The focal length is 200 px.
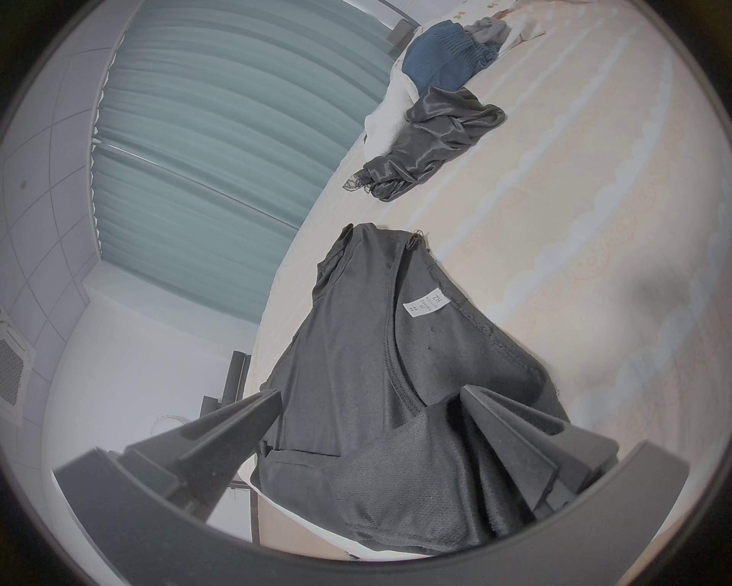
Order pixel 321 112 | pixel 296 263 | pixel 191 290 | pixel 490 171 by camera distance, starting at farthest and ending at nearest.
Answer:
1. pixel 191 290
2. pixel 321 112
3. pixel 296 263
4. pixel 490 171

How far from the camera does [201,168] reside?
113.5 cm

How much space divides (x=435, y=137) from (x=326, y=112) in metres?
1.415

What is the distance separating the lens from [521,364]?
8.7 centimetres

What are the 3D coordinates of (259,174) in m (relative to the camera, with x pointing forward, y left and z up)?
(1.294, 0.835, 0.927)

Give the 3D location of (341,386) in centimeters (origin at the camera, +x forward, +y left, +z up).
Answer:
(21.3, 2.7, -10.6)

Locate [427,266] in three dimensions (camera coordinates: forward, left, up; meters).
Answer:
(0.174, -0.056, 0.024)

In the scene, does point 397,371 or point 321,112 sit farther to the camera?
point 321,112

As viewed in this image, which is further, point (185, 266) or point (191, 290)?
point (191, 290)

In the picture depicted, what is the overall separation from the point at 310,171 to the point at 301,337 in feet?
4.718

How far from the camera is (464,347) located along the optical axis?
11.7 cm

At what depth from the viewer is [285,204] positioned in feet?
4.922

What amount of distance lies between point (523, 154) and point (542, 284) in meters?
0.123

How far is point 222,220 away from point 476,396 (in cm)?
207.3

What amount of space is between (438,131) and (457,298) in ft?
0.648

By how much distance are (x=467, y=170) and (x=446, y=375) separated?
0.200 metres

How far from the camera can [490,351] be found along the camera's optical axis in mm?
102

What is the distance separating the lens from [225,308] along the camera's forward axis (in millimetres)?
2239

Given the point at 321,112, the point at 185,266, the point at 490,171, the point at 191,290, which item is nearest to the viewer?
the point at 490,171

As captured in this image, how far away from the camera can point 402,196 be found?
269 mm

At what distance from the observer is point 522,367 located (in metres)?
0.085

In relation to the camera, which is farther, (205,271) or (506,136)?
(205,271)

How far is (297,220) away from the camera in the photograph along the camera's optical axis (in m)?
1.619
